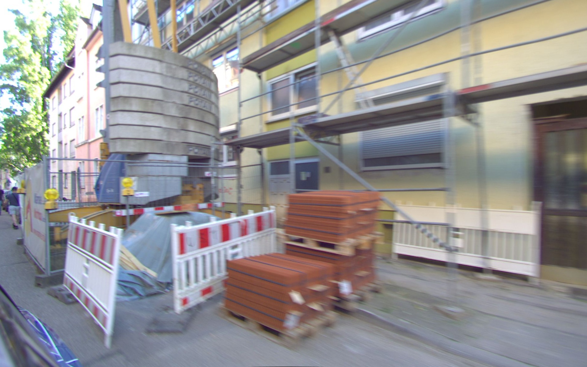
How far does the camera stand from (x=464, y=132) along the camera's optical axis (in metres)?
5.12

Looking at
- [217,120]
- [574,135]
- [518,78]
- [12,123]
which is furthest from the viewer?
[12,123]

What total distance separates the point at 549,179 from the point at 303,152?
487 centimetres

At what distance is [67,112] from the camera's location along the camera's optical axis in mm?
28196

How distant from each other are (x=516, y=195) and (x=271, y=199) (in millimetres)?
5727

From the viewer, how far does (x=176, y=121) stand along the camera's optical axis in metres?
6.77

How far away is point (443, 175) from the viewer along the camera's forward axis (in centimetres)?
533

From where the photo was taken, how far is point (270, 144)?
7.88 m

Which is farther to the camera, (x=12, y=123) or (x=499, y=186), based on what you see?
(x=12, y=123)

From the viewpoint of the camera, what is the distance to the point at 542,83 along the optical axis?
12.1 feet

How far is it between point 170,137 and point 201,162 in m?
1.33

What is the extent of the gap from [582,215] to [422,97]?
9.11ft

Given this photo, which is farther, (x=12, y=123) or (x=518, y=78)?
(x=12, y=123)

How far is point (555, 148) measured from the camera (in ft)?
14.6

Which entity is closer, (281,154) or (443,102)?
(443,102)

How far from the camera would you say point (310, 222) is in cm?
770

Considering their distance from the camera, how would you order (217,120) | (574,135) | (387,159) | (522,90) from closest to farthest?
1. (522,90)
2. (574,135)
3. (387,159)
4. (217,120)

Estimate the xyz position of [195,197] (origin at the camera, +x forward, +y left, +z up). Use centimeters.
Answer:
(794, 242, -37)

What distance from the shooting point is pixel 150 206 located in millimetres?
6498

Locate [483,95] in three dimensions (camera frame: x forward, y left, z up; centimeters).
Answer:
(408, -260, 113)

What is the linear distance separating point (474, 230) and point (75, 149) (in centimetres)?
2883

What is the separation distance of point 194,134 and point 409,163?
475 centimetres

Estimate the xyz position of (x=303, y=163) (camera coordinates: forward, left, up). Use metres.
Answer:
(7.90, -0.38, 0.47)
